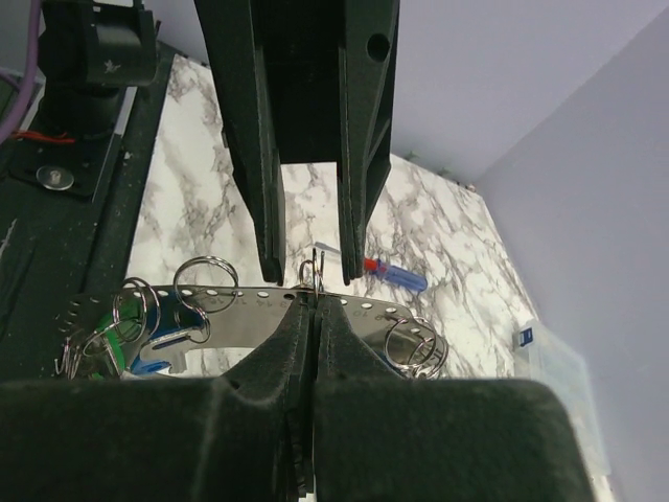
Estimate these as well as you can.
the depth at the spot at pixel (312, 119)? Measure in inches. Tell me briefly. Maybe 7.3 inches.
how far away is the spot at pixel (230, 176) from the camera in this shot
Measure in inches. Tell me briefly. Somewhere near 21.0 inches.
Which object lies further away from the lens, the spot at pixel (139, 133) or the spot at pixel (405, 17)? Tell me briefly. That's the spot at pixel (405, 17).
Tell me how far into the scene the spot at pixel (144, 222) sits, measured from the camera. Measure in inches. Tell me briefly. Somewhere near 16.7 inches.
I'd like the distance from the camera to the spot at pixel (241, 124). Measure in inches. Tell me briefly. 5.5 inches from the camera.
At what distance from the camera does the spot at pixel (529, 182) appear? Measure in inches. Tell me briefly. The spot at pixel (529, 182) sits about 34.6 inches away.
Measure the spot at pixel (241, 124) to the spot at pixel (312, 119), straight line. Measure in inches. Tell me briefly. approx 2.0 inches
Judging from the image, how far is the spot at pixel (405, 17) from the spot at pixel (230, 176)? Measure in inches. Tell me briefly. Somewhere around 16.2 inches.
